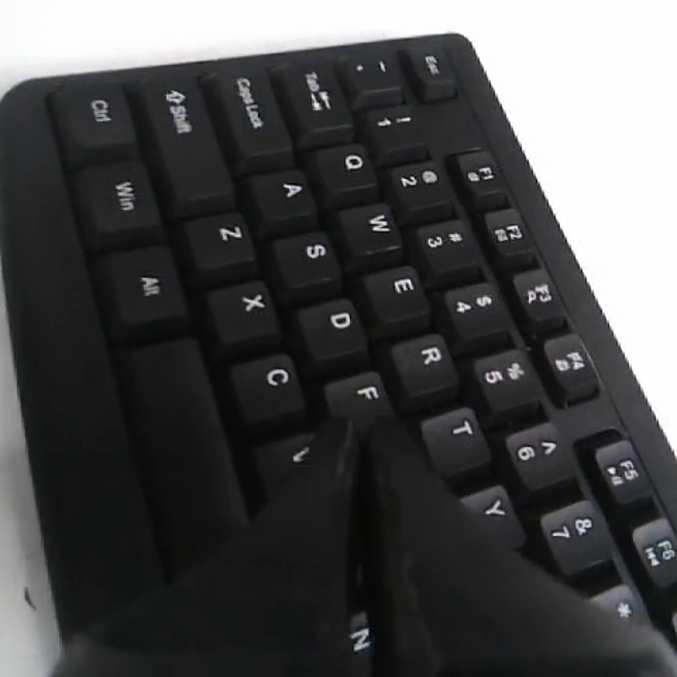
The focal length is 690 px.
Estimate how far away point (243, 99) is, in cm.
18.7
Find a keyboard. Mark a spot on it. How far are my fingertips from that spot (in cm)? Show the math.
Where the fingertips would meet: pixel (362, 504), depth ~ 12.0 cm
Keyboard: pixel (255, 247), depth ~ 17.3 cm
Forward = object depth - fingertip depth = 17.3 - 12.0 = 5.3 cm
Right of the fingertips ~ -2.6 cm
Down from the fingertips ~ -4.9 cm
Straight-line distance = sqrt(forward**2 + right**2 + down**2) = sqrt(5.3**2 + (-2.6)**2 + (-4.9)**2) = 7.7 cm
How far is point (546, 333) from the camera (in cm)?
18.3
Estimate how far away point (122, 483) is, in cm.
14.5
